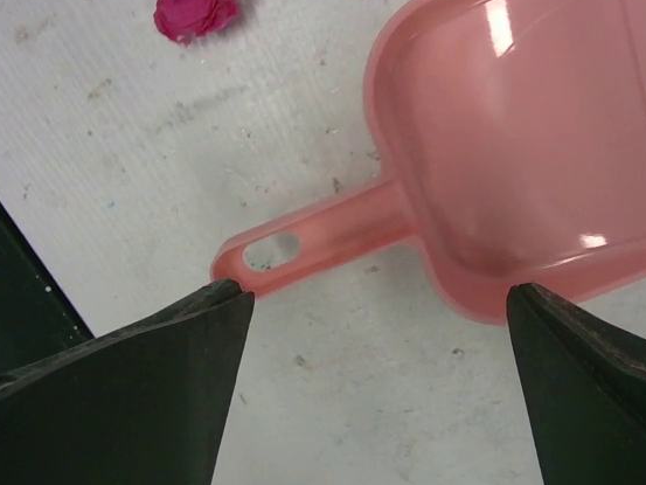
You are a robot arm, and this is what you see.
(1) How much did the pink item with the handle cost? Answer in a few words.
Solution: Can't tell from the photo.
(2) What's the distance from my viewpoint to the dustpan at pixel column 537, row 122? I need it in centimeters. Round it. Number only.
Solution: 22
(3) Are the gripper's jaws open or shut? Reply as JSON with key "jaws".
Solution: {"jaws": "open"}
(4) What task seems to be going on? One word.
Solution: Cleaning
